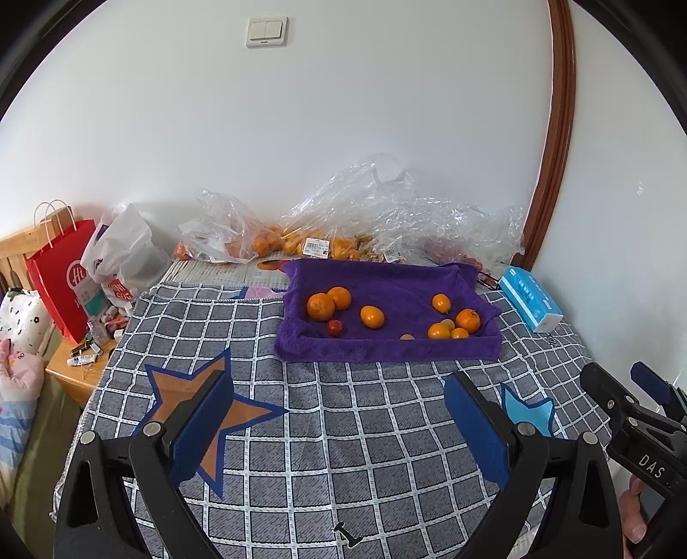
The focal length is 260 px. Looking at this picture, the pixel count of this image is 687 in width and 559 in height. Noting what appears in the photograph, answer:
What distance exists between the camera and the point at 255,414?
10.45 inches

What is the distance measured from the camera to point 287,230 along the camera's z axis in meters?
0.542

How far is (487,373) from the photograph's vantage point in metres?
0.350

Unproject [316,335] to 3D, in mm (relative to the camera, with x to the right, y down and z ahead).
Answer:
(-30, 48, 342)

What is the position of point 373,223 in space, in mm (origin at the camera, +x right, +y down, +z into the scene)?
(74, -164, 556)

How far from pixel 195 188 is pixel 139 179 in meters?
0.178

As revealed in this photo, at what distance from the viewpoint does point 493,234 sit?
0.579 m

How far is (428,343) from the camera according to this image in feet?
1.134

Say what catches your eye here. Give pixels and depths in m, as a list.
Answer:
- small red tomato-like fruit [334, 327]: 0.368 m
- grey checked tablecloth [343, 408]: 0.290 m
- purple towel-lined tray [386, 350]: 0.342 m

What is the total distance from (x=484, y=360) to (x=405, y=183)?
42.1cm

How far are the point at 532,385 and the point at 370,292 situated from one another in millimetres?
327

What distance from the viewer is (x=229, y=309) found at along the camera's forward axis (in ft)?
1.312

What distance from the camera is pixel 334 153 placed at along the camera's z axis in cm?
52.5

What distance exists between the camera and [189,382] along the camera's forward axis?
0.919ft

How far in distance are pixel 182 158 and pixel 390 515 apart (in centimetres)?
74.7

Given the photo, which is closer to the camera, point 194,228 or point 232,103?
point 194,228

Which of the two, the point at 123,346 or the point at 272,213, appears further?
the point at 272,213

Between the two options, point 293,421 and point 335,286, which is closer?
point 293,421
